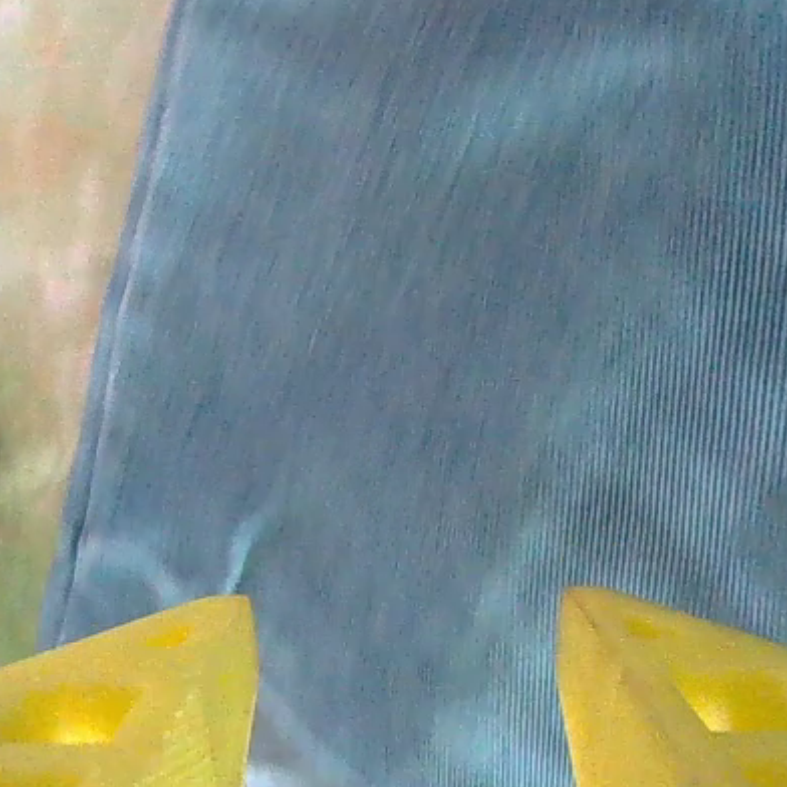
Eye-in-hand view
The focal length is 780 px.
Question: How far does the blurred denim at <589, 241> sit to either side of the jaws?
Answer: right by 28 millimetres

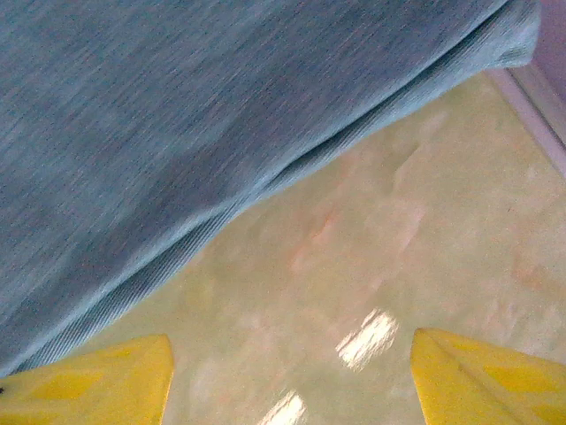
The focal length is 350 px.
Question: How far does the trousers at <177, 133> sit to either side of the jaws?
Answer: left by 48 millimetres

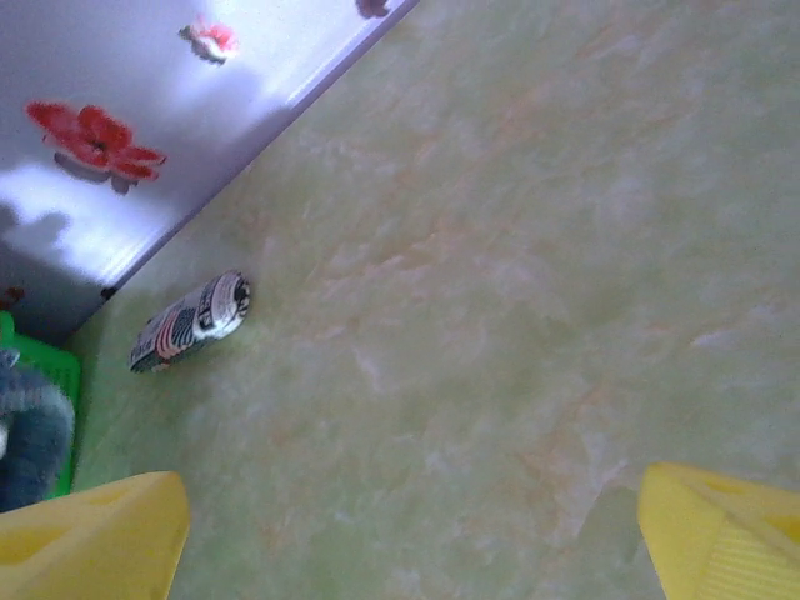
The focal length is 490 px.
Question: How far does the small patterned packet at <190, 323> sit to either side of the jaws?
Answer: left by 186 millimetres

